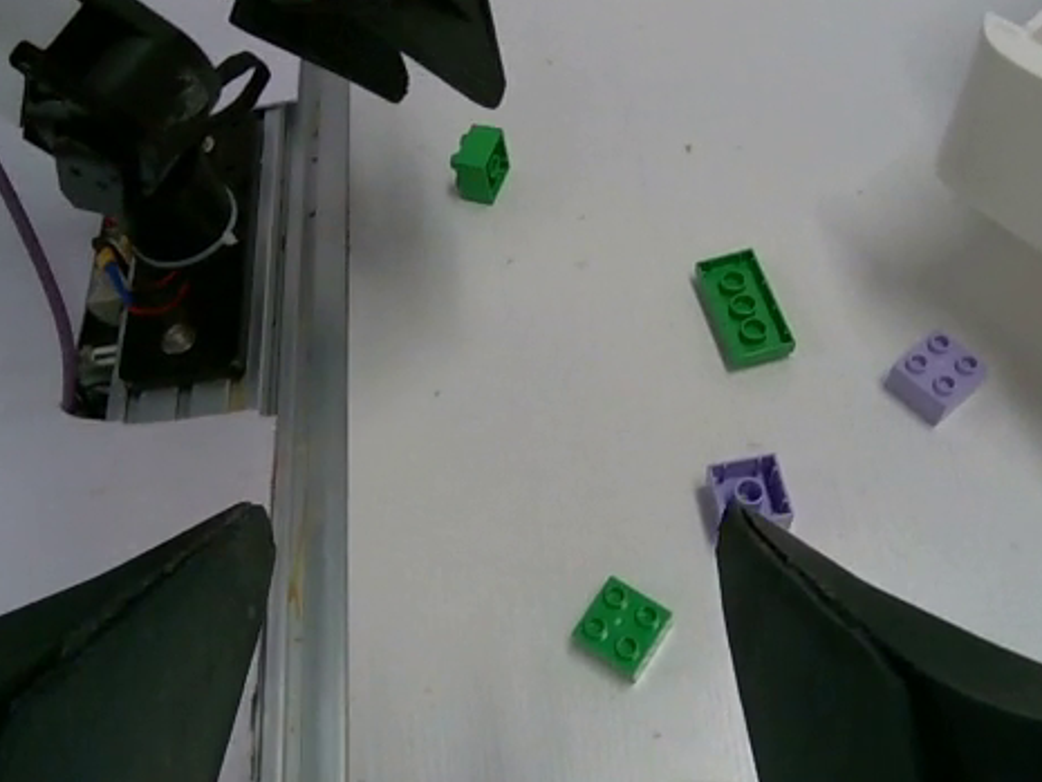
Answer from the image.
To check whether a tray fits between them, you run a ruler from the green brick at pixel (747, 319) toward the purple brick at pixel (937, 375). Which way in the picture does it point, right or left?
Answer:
Right
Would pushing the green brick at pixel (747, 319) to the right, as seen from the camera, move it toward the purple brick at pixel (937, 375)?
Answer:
Yes
